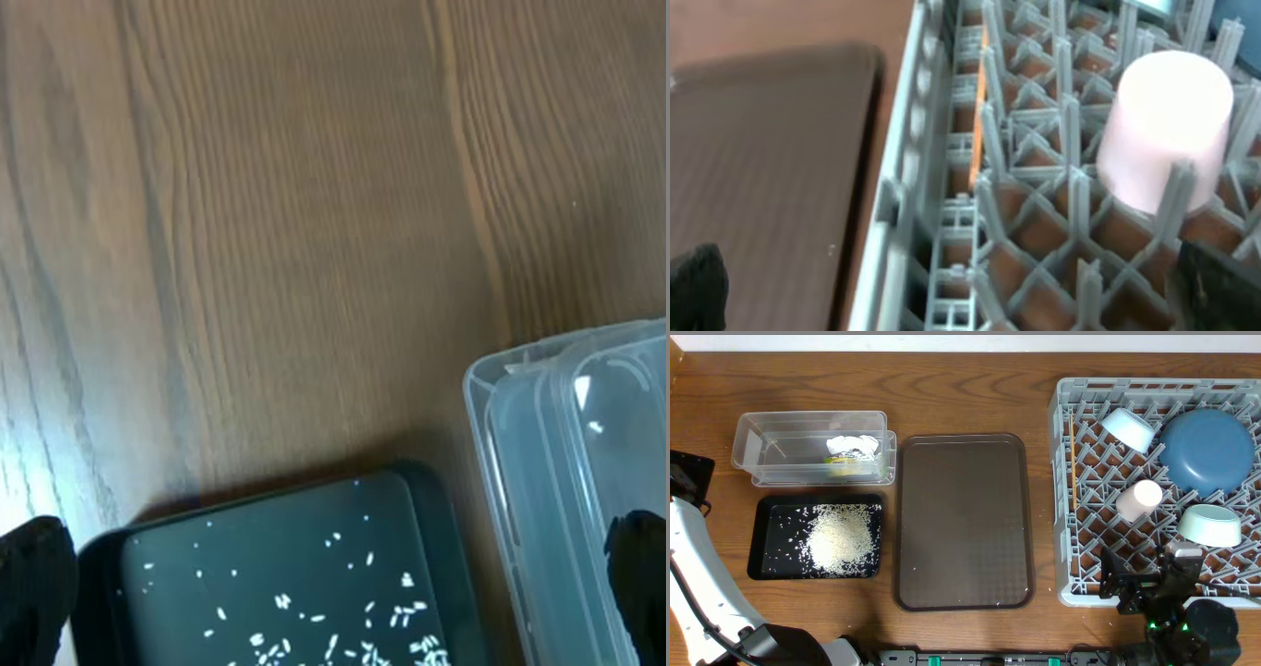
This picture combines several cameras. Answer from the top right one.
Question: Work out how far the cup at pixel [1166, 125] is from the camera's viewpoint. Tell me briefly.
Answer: The cup at pixel [1166, 125] has a depth from the camera of 23.6 cm.

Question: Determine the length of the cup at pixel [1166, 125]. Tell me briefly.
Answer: Lengthwise, the cup at pixel [1166, 125] comes in at around 10.2 cm.

